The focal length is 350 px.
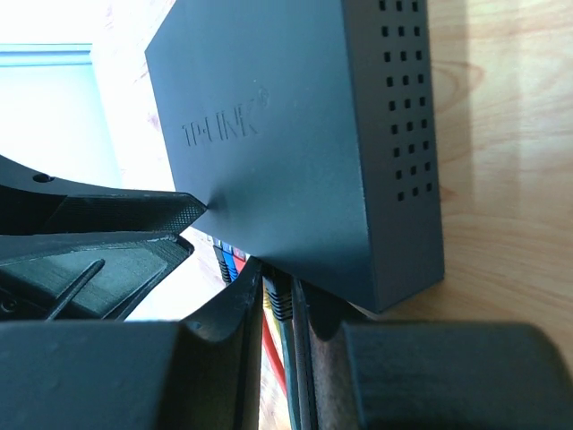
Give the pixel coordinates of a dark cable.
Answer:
(300, 359)

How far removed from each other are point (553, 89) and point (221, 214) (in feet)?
0.38

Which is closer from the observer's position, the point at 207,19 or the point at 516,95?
the point at 516,95

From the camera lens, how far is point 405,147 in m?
0.08

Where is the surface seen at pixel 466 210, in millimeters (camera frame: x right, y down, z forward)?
(43, -1, 80)

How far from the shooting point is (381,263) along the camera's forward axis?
0.252ft

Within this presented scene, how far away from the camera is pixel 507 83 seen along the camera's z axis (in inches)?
2.60

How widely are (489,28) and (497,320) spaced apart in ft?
0.21

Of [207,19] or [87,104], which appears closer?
[207,19]

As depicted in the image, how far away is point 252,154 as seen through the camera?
10.8cm

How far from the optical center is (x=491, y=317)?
8.1cm

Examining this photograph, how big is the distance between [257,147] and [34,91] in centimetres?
67.4

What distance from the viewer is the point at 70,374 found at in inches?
1.21

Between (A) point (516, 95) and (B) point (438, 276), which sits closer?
(A) point (516, 95)

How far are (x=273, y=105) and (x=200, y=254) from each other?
0.738 ft

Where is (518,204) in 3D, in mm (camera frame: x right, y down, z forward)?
(48, -2, 70)

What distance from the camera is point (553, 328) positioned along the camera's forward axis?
70 millimetres

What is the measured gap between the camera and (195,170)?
0.16m
